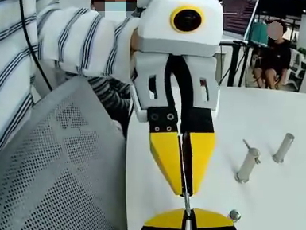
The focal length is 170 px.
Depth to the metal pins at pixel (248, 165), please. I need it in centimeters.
21.1 cm.

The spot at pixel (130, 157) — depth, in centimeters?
It's about 29.6 cm away.

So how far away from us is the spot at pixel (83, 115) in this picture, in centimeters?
Maybe 26.2 cm.

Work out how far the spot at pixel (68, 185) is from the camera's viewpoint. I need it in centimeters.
Maybe 18.4 cm.

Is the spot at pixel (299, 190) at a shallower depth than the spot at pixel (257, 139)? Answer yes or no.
yes

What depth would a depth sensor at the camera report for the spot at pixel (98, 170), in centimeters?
I'd estimate 24.6 cm.

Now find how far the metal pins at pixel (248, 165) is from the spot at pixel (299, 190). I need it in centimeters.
Estimated: 13.2 cm.

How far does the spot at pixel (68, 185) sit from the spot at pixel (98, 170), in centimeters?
Roughly 6.7 cm in a straight line.

